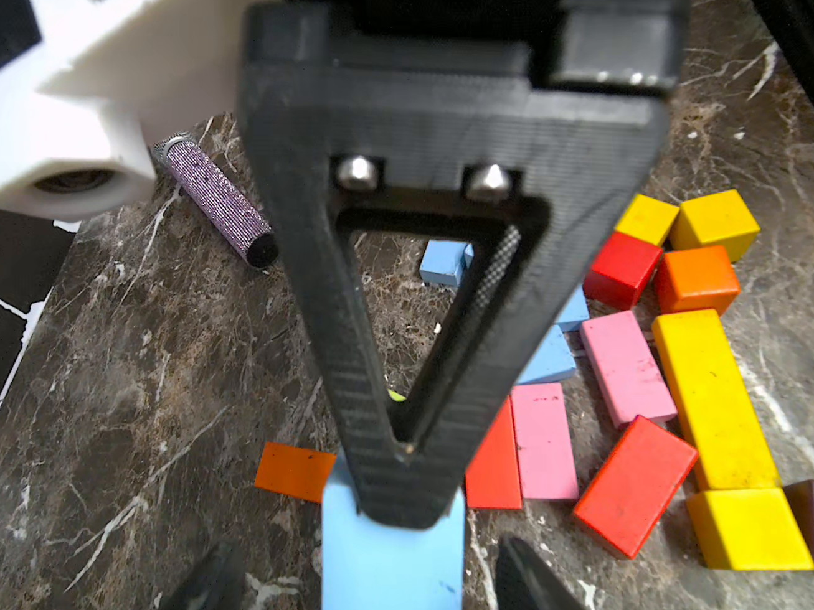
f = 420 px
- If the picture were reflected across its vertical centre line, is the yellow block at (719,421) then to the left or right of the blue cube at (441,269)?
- Left
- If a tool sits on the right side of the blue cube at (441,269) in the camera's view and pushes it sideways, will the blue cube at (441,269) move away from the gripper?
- No
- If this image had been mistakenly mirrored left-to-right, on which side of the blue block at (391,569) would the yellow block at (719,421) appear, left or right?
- Left
